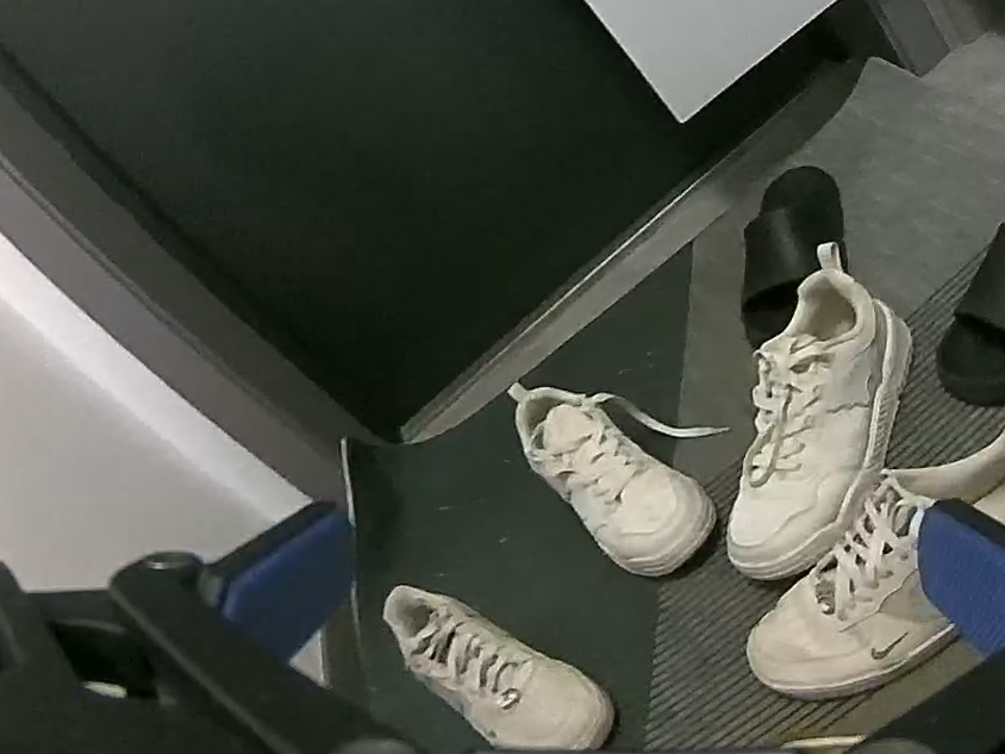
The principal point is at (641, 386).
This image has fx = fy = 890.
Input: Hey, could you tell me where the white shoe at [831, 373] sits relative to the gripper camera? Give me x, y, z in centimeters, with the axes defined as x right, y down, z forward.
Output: (16.2, 5.7, 72.3)
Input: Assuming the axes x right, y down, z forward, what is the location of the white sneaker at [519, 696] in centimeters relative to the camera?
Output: (-10.2, 34.2, 71.7)
